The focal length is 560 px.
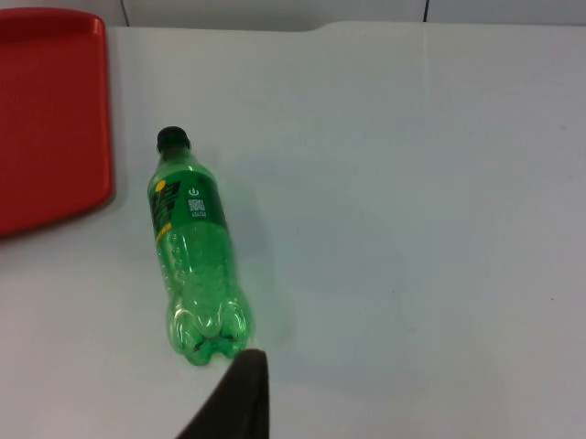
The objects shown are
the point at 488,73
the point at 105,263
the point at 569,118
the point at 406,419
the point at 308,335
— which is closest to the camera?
the point at 406,419

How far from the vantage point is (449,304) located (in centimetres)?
45.7

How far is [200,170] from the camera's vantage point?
48.7 centimetres

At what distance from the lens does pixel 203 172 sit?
1.594ft

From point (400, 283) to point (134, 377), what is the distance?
8.89 inches

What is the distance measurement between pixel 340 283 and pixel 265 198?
121 millimetres

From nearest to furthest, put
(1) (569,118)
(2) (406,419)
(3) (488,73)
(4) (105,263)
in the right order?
(2) (406,419), (4) (105,263), (1) (569,118), (3) (488,73)

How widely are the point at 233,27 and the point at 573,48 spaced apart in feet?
1.40

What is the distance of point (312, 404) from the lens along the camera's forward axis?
407 millimetres

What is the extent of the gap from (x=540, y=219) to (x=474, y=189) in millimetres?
64

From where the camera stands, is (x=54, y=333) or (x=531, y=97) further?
(x=531, y=97)

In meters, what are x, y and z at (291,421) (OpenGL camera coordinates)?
(0.000, -0.133, -0.399)

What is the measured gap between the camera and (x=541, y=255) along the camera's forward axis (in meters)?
0.48

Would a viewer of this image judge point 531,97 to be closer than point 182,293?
No

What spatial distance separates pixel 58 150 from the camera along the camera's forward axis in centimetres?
58.3

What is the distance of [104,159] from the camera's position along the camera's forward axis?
0.57m

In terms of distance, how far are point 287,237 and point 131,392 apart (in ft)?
0.61

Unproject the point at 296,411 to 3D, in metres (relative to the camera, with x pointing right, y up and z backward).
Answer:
(0.003, -0.127, -0.404)

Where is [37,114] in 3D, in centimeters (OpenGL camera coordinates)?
(-28.1, 13.3, -62.1)

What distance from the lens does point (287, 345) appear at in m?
0.44

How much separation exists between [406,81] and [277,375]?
1.270 ft

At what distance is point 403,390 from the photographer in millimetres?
412

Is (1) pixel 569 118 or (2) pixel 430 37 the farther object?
(2) pixel 430 37
